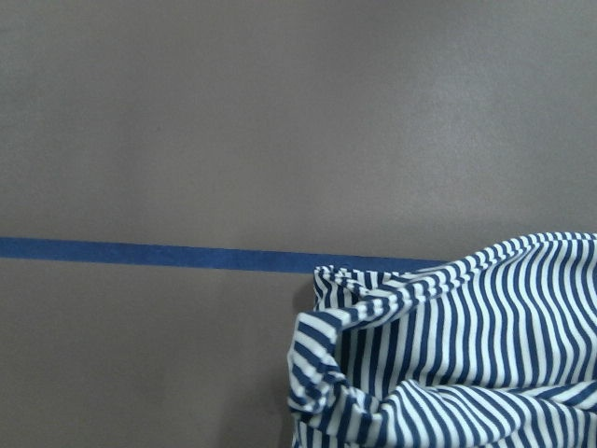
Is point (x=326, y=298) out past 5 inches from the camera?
Yes.

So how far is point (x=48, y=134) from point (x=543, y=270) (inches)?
10.0 inches.

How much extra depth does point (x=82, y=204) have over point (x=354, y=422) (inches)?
2.4 inches.

